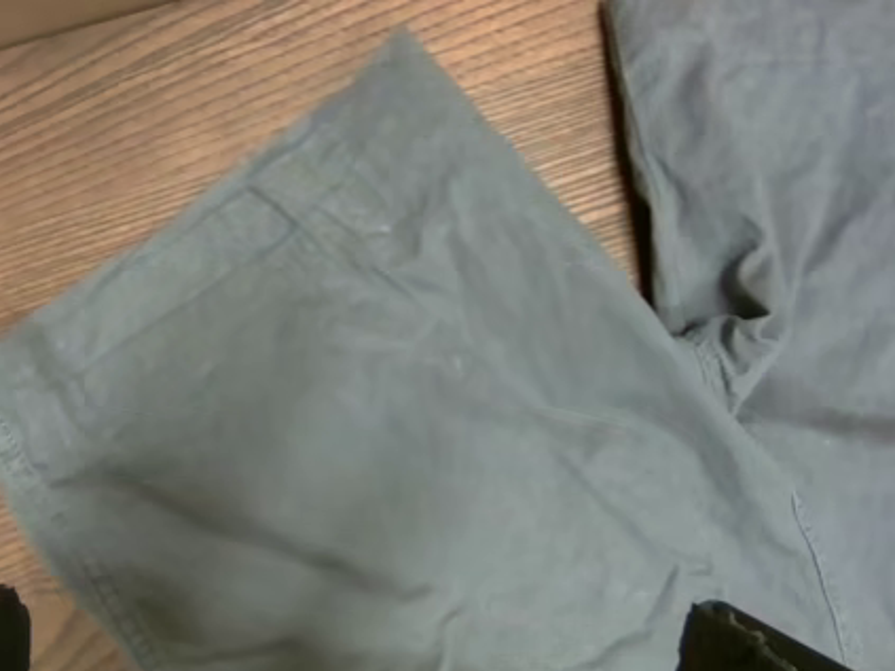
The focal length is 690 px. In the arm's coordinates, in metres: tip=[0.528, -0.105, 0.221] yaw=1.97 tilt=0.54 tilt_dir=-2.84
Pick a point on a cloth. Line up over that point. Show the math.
Cloth: at (381, 473)
Where the gripper would land: (326, 495)
Offset right in the image ≈ 0.026 m
Offset up in the image ≈ 0.011 m
Image right, in the arm's axes = (cos(yaw), sin(yaw)) = (cos(1.97), sin(1.97)) = (-0.389, 0.921)
Image up, in the arm's axes = (-sin(yaw), cos(yaw)) = (-0.921, -0.389)
Move = offset right × image right + offset up × image up = 0.026 × (-0.389, 0.921) + 0.011 × (-0.921, -0.389) = (-0.020, 0.020) m
Goal = tip + move = (0.528, -0.105) + (-0.020, 0.020) = (0.508, -0.085) m
Distance to move = √((-0.020)² + 0.020²) = 0.028 m
Lined up before moving (within 0.02 m)? 0.028 ≥ 0.02, so no
